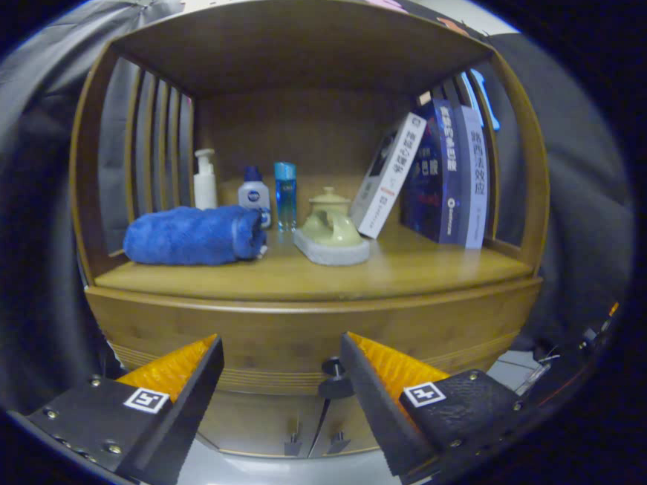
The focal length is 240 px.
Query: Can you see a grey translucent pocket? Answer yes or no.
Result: No.
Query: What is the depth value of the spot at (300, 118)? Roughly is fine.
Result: ~48 centimeters.
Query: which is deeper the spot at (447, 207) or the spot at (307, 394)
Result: The spot at (447, 207).
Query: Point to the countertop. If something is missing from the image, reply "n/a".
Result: (324, 278)
